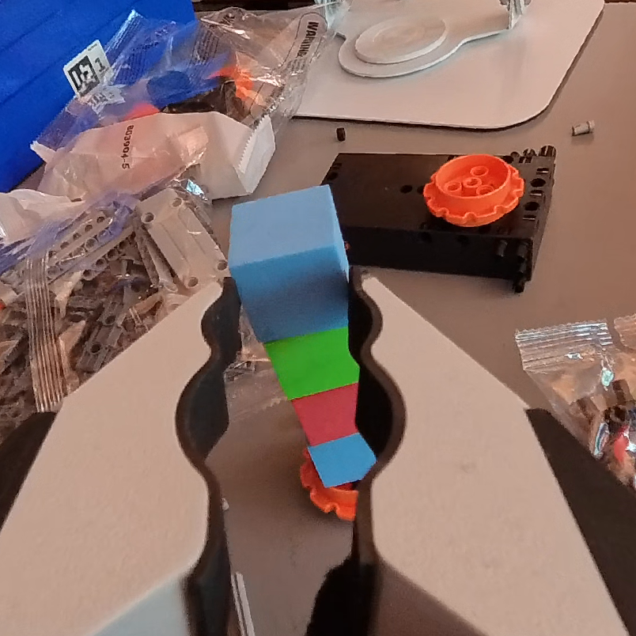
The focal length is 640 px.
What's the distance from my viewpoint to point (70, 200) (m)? About 0.39 metres.
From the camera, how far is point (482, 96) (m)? The depth is 0.38 metres.
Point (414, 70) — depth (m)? Its depth is about 0.41 metres.
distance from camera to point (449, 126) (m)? The depth is 0.37 metres.
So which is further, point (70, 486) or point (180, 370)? point (180, 370)
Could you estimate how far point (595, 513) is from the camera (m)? 0.08 metres from the camera.
